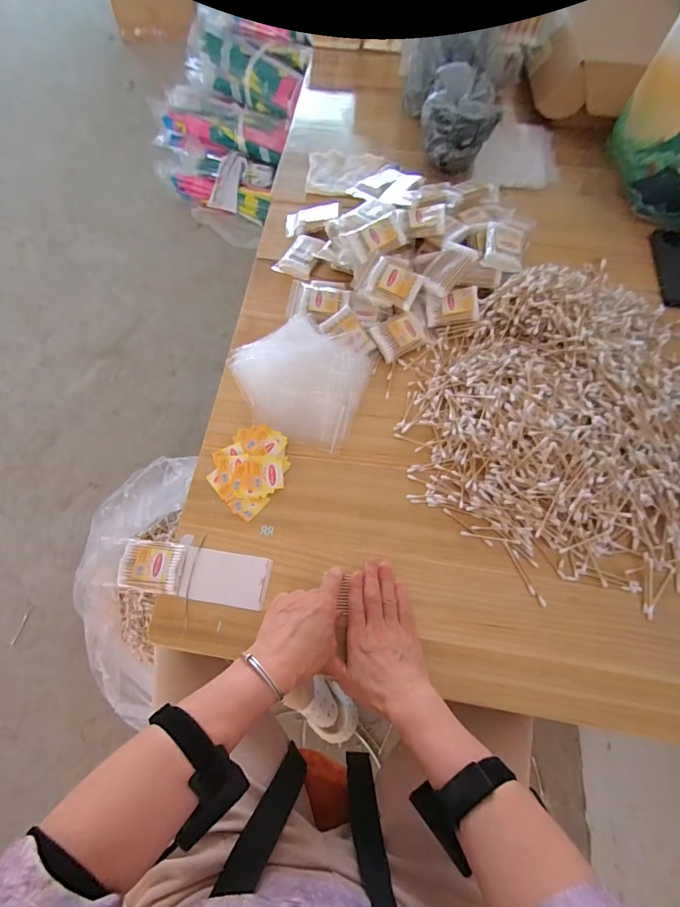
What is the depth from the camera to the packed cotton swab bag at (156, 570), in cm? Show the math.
Edges: (119, 562), (182, 571)
Physical size across the view ≈ 7.7 cm
Apparent size = √((182 − 119)² + (571 − 562)²) = 64 px
Focal length ≈ 400 px
Depth = focal length × physical size ÷ apparent size = 400 × 7.7 ÷ 64 = 48.1 cm
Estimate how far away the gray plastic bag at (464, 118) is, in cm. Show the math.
Edges: (460, 62), (460, 175)
Physical size across the view ≈ 19.2 cm
Apparent size = 175 − 62 = 113 px
Depth = focal length × physical size ÷ apparent size = 400 × 19.2 ÷ 113 = 68.0 cm
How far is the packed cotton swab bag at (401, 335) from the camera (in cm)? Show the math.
Edges: (377, 349), (421, 323)
Physical size across the view ≈ 7.4 cm
Apparent size = √((421 − 377)² + (349 − 323)²) = 51 px
Depth = focal length × physical size ÷ apparent size = 400 × 7.4 ÷ 51 = 58.0 cm
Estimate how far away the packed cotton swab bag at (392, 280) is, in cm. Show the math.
Edges: (369, 271), (416, 296)
Physical size across the view ≈ 7.7 cm
Apparent size = √((416 − 369)² + (296 − 271)²) = 53 px
Depth = focal length × physical size ÷ apparent size = 400 × 7.7 ÷ 53 = 58.1 cm
